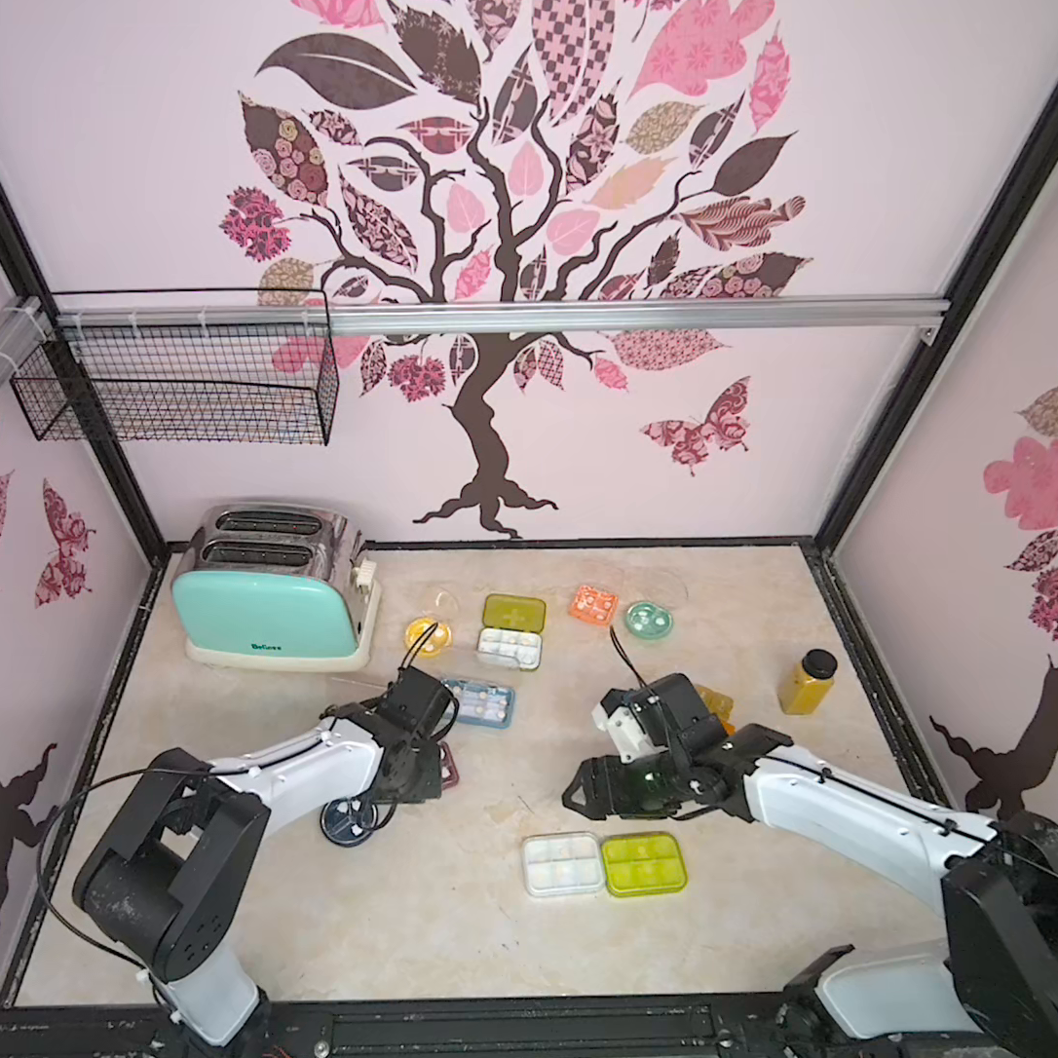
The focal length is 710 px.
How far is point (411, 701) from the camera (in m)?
0.747
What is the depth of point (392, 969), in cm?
80.6
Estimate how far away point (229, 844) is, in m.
0.500
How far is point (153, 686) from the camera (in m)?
1.057
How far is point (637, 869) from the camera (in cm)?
87.0
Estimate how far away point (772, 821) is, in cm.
60.8
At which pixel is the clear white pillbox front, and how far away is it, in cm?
(554, 863), 87.2 cm
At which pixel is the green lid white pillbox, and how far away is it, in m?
(631, 864), 0.868 m
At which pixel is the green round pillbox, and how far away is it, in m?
(646, 620), 1.127 m
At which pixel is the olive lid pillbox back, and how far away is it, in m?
(510, 634), 1.105 m
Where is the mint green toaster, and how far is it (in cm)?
(278, 587), 97.5 cm
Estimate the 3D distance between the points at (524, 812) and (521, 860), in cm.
6.8
